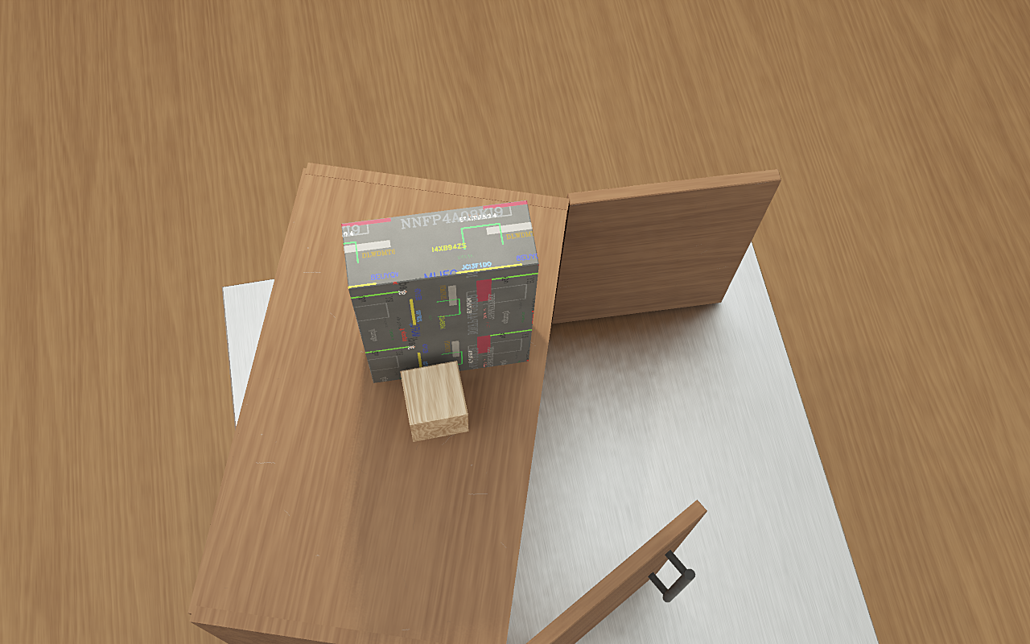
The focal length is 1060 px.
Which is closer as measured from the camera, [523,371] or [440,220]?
[440,220]

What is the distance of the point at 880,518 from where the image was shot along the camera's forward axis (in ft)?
6.83

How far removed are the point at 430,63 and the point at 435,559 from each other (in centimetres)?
174.6

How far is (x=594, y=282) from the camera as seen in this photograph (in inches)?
50.55

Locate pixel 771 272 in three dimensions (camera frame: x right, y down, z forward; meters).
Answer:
(0.552, -0.107, 2.293)

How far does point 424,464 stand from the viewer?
38.72 inches

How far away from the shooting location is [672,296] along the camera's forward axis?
135.7cm

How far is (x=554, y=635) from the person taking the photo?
925 mm

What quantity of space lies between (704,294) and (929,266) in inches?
45.38

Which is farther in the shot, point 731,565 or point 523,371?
point 731,565

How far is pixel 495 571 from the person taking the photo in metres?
0.95

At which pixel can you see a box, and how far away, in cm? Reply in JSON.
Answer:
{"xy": [443, 287], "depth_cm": 84.7}

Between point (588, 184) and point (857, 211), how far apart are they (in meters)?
0.60

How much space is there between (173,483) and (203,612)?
1.21m

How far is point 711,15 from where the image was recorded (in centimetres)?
256.8

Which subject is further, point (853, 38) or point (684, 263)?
point (853, 38)

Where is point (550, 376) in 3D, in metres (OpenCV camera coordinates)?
(0.046, 0.069, 1.354)

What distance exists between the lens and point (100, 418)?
6.955ft
